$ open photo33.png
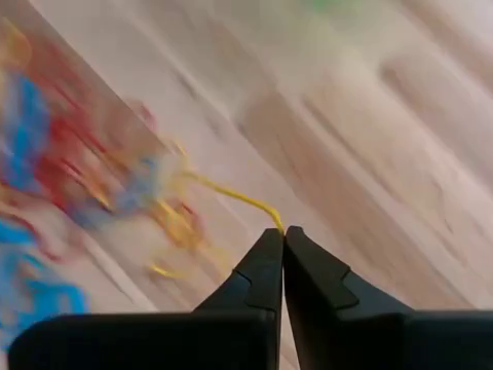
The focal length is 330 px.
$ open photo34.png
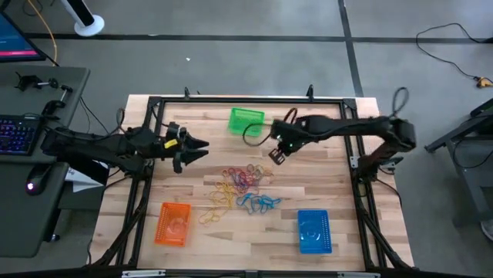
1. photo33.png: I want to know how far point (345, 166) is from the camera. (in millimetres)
225
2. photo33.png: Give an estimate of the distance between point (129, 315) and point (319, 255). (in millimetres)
57
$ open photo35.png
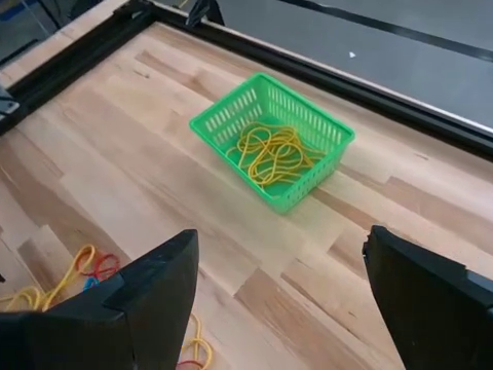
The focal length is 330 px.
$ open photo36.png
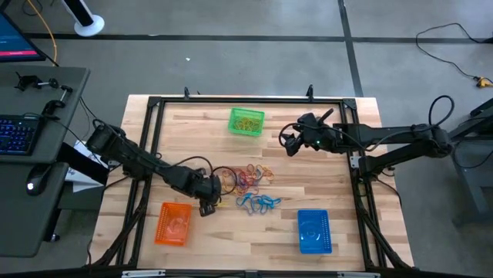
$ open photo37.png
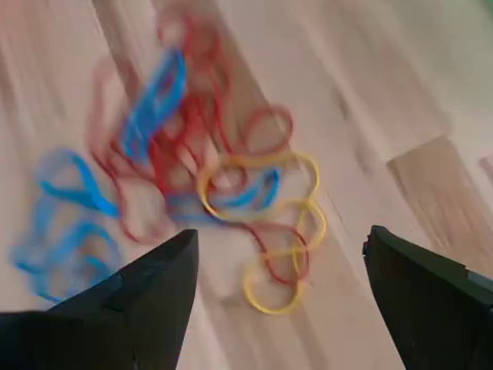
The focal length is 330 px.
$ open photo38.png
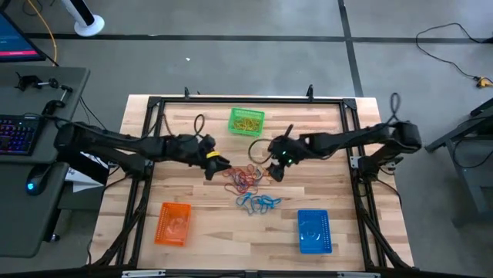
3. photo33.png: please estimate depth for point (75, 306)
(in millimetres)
252
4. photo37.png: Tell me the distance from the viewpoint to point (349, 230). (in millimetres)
190
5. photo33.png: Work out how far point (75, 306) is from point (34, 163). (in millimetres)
112
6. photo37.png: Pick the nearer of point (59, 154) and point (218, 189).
point (218, 189)
